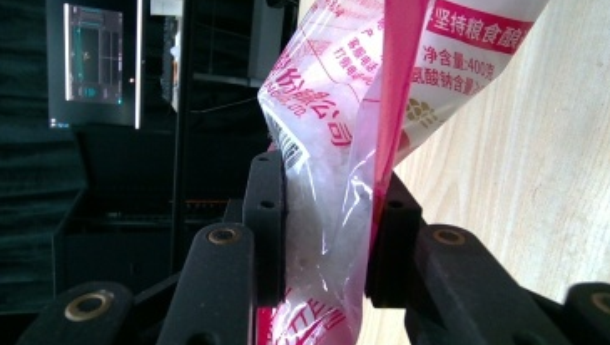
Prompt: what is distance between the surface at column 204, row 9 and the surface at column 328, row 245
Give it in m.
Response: 1.88

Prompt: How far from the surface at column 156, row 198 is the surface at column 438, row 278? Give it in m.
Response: 1.88

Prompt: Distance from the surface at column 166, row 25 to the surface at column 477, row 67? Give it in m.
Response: 1.55

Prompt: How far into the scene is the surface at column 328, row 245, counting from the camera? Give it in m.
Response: 0.08

